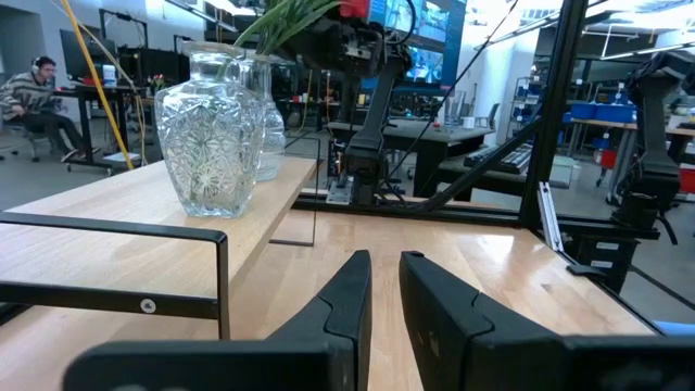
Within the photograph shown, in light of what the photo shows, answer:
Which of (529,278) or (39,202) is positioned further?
(529,278)

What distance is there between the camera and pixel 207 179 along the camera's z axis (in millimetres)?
259

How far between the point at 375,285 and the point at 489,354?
45.3 centimetres

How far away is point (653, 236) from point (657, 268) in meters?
2.02

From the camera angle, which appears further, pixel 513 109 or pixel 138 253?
pixel 513 109

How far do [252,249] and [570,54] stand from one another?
2.400 ft

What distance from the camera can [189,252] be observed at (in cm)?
21.4

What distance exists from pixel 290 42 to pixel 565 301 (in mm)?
505

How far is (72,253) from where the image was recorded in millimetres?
199

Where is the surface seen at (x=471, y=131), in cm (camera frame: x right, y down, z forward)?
(49.9, -27.6, 144.2)

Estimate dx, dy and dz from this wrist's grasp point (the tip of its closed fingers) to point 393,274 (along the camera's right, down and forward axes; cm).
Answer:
(5.5, 9.4, 42.0)

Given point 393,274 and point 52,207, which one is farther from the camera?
point 393,274

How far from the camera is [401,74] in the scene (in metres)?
0.79

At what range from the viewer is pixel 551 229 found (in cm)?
69.2

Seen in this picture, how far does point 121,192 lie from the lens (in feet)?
1.02

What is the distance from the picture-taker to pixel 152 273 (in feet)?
0.62

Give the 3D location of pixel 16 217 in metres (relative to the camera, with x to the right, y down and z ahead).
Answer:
(-0.180, 0.010, 0.188)

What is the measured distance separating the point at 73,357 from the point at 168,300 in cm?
24.3

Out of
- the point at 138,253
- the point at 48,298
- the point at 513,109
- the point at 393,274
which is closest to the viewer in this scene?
the point at 48,298

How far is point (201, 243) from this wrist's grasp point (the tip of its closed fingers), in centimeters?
15.7

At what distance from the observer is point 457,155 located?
1218 millimetres

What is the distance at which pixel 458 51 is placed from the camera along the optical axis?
5.165ft

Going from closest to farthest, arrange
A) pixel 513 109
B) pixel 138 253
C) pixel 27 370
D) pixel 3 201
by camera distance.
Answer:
1. pixel 138 253
2. pixel 27 370
3. pixel 3 201
4. pixel 513 109

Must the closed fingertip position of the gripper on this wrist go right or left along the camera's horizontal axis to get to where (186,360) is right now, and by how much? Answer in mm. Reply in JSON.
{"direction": "left", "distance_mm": 27}

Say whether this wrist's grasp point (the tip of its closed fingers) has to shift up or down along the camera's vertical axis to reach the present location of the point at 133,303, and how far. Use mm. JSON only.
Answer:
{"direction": "down", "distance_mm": 32}

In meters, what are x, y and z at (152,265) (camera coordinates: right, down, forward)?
(-0.111, 0.037, 0.196)

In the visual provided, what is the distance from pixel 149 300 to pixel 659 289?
257.8 centimetres
